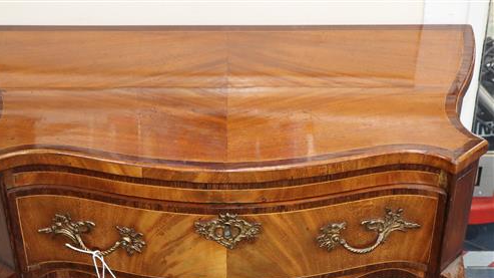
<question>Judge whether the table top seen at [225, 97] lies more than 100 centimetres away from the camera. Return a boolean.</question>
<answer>True</answer>
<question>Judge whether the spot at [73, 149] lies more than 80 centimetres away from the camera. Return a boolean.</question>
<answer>True</answer>
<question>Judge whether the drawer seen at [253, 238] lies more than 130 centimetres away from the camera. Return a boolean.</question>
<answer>True</answer>
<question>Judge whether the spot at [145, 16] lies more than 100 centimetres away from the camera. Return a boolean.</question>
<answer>True</answer>
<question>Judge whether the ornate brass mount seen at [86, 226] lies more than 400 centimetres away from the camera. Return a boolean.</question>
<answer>False</answer>
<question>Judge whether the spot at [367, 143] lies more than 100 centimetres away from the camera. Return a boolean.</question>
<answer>True</answer>
